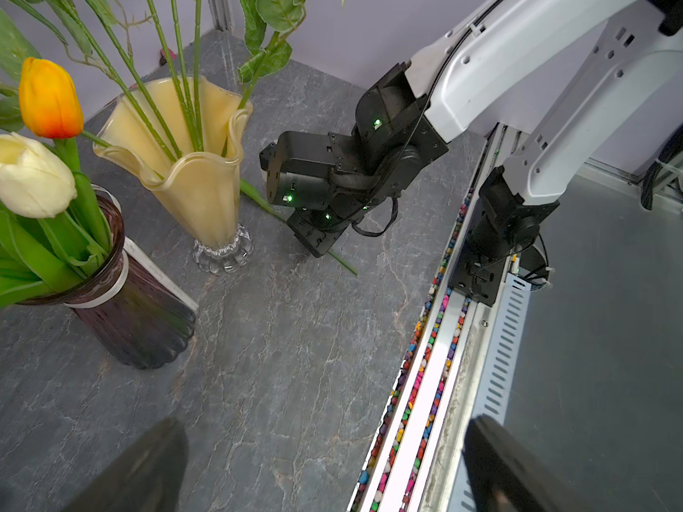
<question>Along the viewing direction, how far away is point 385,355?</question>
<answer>Somewhere near 44.8 cm.</answer>
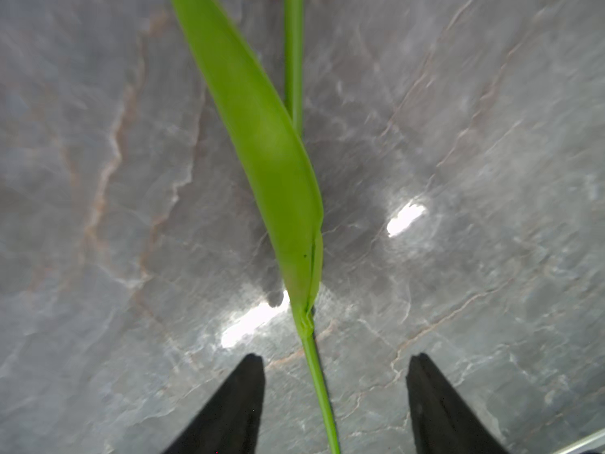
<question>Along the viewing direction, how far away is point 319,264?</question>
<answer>Somewhere near 10.1 cm.</answer>
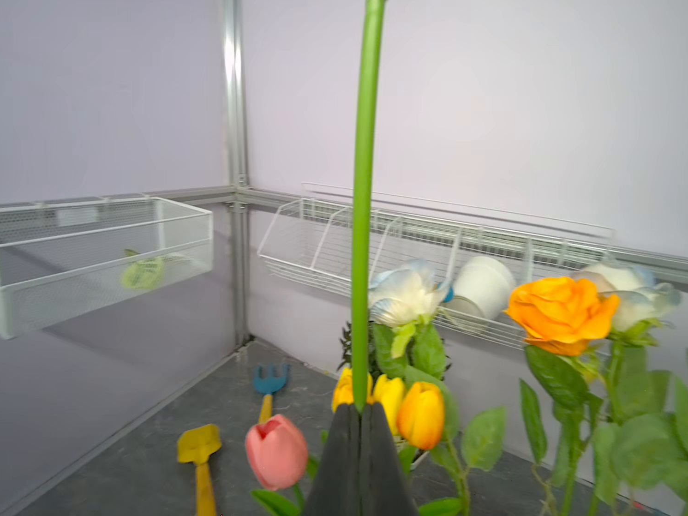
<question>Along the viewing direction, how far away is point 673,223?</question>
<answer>Somewhere near 41.6 cm.</answer>
